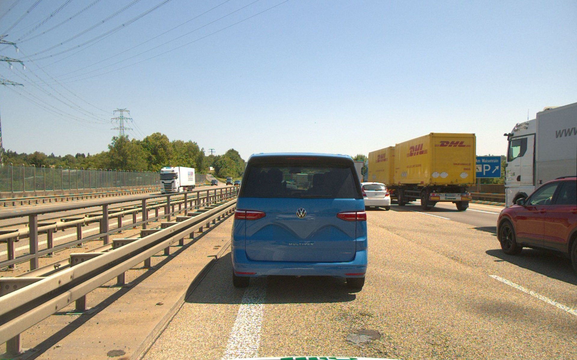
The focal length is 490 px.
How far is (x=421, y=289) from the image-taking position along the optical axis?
7.03 metres

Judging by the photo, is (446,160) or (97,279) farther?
(446,160)

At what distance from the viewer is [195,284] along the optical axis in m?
6.92

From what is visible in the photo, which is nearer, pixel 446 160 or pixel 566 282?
pixel 566 282

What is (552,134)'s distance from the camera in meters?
14.4

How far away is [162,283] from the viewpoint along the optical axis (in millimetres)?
6677

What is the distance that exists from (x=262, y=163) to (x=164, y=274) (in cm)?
249

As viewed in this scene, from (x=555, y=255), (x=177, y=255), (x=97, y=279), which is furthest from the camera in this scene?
(x=555, y=255)

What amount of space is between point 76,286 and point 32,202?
47834 mm

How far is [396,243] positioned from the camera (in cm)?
1195

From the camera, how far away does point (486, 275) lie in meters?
7.97

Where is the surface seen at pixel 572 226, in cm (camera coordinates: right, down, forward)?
(476, 80, 828)

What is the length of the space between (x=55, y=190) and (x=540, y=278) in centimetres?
5229

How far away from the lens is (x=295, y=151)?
22.3 ft

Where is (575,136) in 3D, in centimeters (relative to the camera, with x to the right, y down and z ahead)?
(776, -107, 1337)

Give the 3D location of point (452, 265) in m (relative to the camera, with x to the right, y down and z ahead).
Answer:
(2.91, 1.54, 8.88)

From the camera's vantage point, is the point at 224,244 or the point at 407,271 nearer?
the point at 407,271

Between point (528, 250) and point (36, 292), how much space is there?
10.5 m

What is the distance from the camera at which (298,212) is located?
20.4 feet

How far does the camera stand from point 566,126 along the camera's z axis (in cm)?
1378

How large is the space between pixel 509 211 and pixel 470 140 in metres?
16.8

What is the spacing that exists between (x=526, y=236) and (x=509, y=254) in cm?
66

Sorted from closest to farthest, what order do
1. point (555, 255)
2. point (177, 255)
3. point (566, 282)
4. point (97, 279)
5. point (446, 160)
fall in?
point (97, 279) → point (566, 282) → point (177, 255) → point (555, 255) → point (446, 160)
